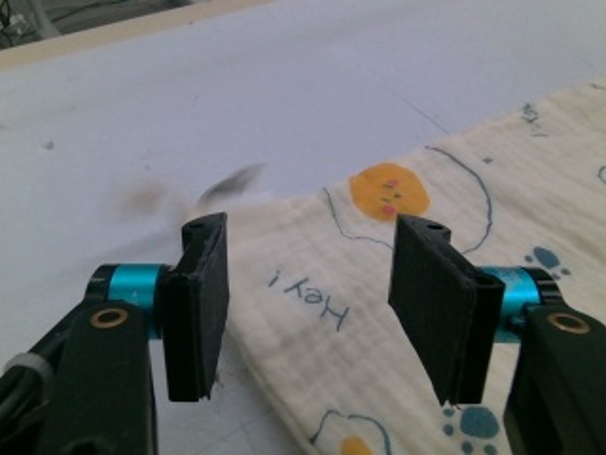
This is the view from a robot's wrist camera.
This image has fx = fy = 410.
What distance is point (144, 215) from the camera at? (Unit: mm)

Roughly 179 mm.

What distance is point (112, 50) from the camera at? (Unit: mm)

Roughly 268 mm.

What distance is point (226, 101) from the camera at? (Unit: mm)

Roughly 236 mm.

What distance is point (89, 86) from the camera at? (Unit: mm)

Roughly 241 mm.

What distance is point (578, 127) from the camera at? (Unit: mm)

Roughly 236 mm.

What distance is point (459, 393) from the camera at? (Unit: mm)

Roughly 76 mm.

